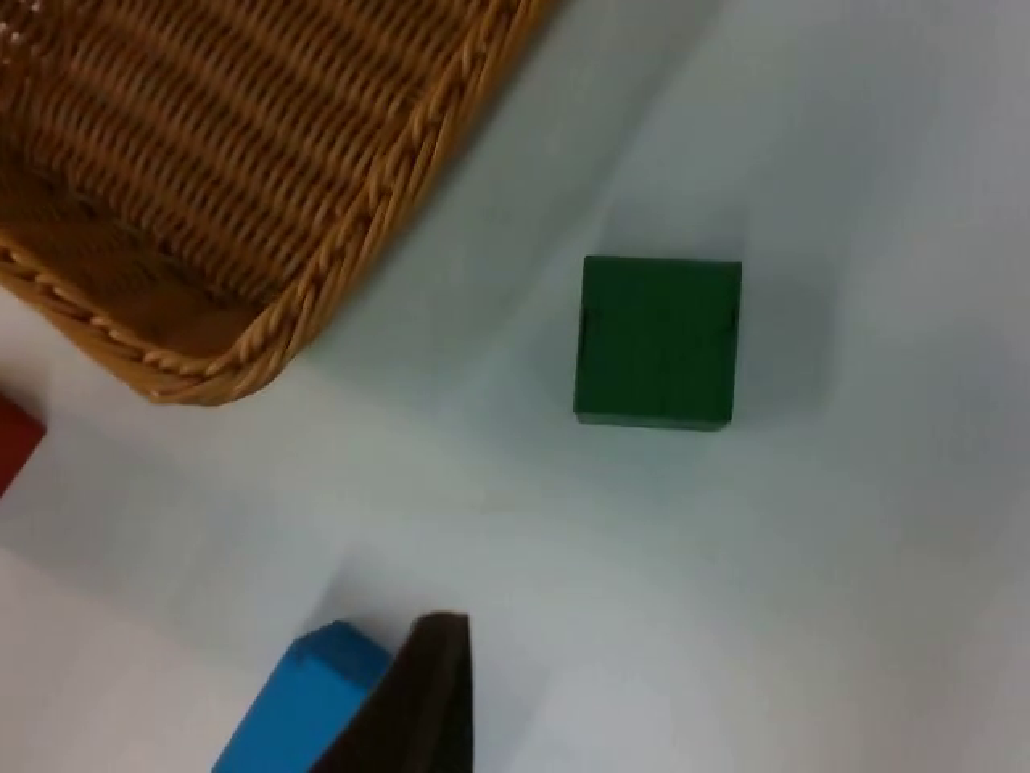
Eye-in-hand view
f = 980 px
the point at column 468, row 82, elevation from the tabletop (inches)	2.5
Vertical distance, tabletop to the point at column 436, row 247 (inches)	0.0
